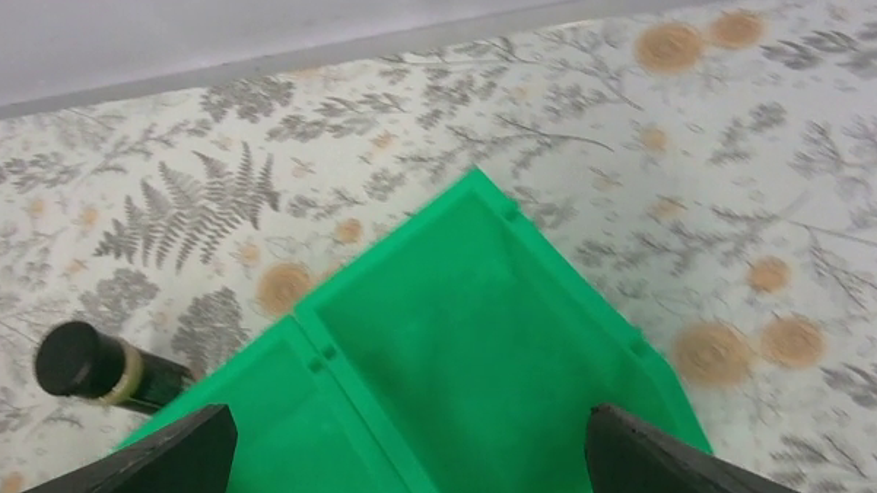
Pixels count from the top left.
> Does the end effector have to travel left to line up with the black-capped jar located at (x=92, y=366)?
Yep.
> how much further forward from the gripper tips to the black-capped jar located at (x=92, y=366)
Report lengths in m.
0.112
